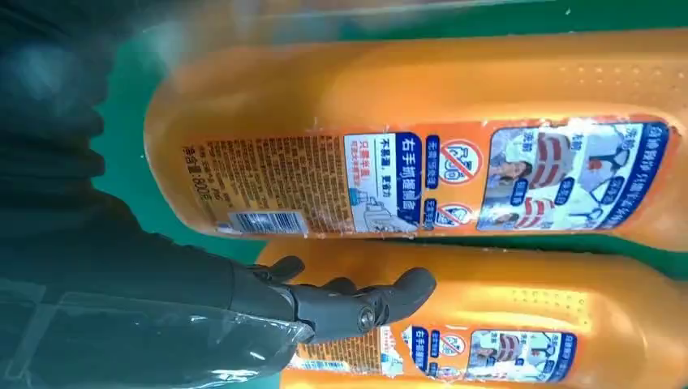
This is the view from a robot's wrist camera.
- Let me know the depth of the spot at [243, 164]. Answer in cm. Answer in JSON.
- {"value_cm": 12.6}
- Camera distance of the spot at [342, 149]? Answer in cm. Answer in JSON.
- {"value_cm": 11.7}
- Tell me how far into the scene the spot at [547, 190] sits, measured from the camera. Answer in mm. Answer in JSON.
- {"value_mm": 118}
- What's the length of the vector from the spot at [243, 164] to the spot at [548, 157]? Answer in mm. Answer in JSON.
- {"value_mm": 102}
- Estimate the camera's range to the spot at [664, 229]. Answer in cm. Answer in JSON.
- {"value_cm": 12.5}
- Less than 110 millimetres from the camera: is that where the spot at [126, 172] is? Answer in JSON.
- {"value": false}
